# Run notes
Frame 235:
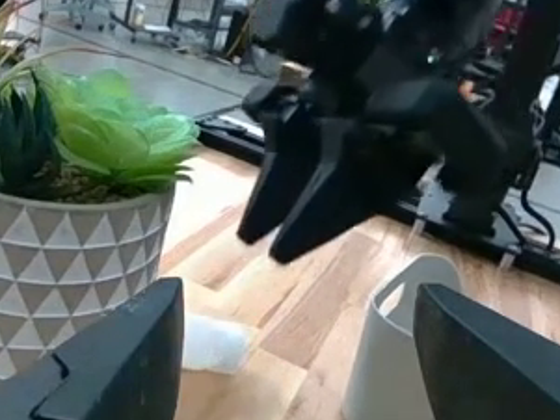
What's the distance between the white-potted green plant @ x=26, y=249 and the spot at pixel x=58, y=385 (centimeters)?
20.2
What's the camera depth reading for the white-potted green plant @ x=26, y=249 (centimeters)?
25.0
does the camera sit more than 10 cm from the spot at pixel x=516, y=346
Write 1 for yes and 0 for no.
0
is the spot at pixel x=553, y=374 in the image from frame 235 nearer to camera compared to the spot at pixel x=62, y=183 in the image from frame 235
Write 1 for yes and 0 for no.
1
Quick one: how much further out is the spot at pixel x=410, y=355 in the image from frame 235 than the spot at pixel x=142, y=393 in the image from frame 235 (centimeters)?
25.3
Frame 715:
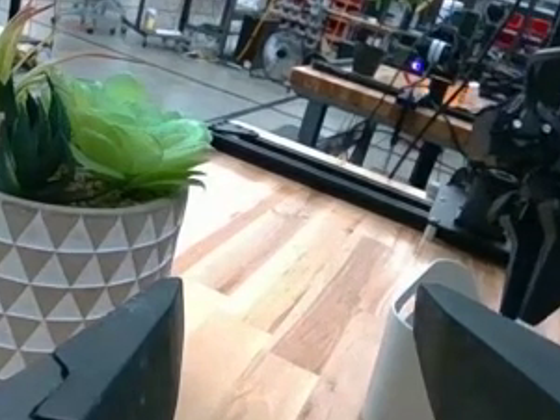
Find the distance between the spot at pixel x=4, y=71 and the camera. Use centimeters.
26.3
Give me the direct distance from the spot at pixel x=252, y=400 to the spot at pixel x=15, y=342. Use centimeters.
15.3
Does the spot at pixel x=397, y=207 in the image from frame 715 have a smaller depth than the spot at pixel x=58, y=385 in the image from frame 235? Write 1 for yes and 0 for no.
0
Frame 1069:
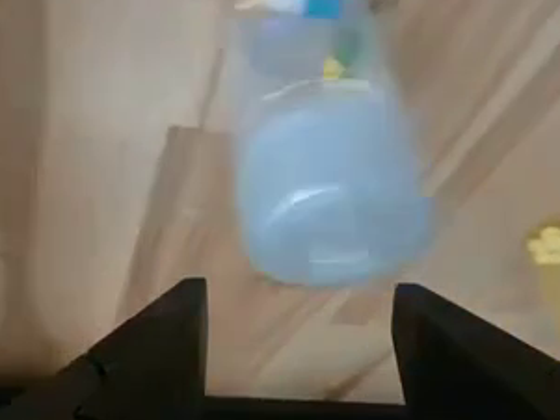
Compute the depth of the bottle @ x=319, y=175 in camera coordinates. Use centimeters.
9.8
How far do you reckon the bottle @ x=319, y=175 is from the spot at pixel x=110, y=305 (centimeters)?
14.9
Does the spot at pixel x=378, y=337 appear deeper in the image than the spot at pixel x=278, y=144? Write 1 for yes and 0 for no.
1
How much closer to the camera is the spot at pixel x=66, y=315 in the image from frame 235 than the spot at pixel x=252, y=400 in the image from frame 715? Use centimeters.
9.5
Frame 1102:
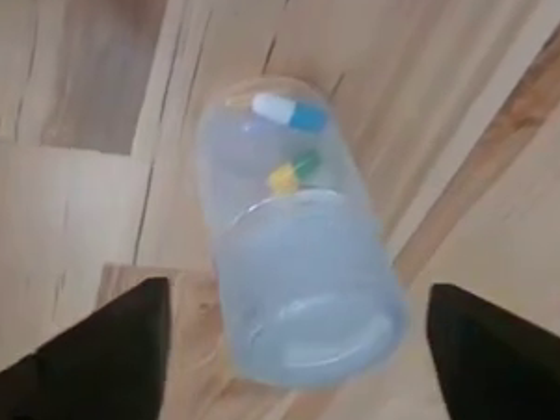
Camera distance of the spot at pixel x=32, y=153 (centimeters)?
13.9
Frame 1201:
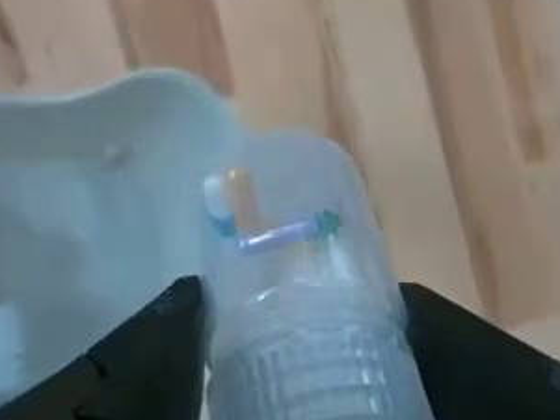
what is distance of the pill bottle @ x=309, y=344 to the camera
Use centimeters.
8.4
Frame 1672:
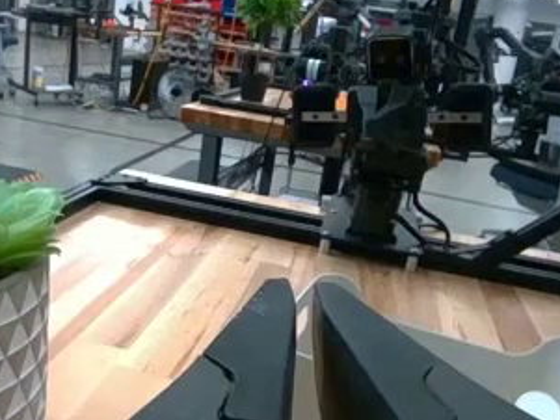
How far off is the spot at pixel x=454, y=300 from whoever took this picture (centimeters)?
67.4
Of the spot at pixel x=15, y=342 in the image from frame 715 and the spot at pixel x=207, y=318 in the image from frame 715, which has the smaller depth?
spot at pixel x=15, y=342 in the image from frame 715
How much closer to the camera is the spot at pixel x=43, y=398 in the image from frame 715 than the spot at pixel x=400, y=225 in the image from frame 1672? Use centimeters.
73.8
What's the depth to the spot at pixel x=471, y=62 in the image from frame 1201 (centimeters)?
28.2
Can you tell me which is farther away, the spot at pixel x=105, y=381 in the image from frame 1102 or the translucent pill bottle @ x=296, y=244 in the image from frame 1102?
translucent pill bottle @ x=296, y=244 in the image from frame 1102
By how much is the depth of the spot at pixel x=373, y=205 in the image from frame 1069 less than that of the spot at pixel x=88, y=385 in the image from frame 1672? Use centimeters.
31.5
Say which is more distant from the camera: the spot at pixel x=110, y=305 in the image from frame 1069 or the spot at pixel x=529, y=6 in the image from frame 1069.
spot at pixel x=110, y=305 in the image from frame 1069
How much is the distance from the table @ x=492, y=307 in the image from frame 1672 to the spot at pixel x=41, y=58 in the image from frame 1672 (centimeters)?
463.9
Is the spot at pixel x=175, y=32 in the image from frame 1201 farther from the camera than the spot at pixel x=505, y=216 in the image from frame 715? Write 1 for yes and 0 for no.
0
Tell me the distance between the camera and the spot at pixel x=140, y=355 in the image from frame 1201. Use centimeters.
7.4
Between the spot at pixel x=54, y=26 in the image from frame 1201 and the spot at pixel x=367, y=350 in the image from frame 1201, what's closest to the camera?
spot at pixel x=367, y=350 in the image from frame 1201
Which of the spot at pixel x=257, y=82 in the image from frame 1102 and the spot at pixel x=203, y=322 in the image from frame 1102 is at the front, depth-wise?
spot at pixel x=257, y=82 in the image from frame 1102
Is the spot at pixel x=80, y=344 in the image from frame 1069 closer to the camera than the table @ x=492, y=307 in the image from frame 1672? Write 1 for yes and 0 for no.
1
